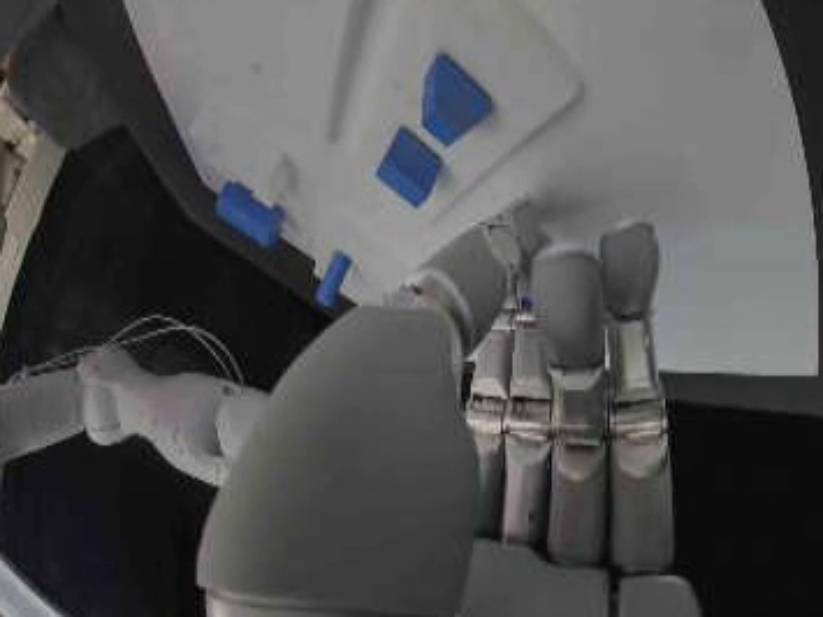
How broad is the blue block at (453, 103)?
18 millimeters
how far away is the blue block at (453, 103) from the camera in this shot
80 millimeters
